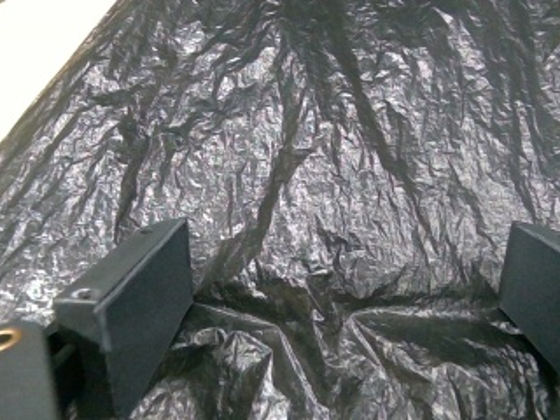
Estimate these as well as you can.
[request] How far off is the wrinkled bag at x=375, y=132 from whoever took this picture? A rough figure will do.
[reply] Roughly 16 cm from the viewpoint.
[request] distance camera the spot at x=459, y=357
A rough figure will do.
[reply] The spot at x=459, y=357 sits about 11 cm away.
[request] Is the spot at x=2, y=174 at less than 7.2 cm from the camera? Answer yes or no.
[reply] No.
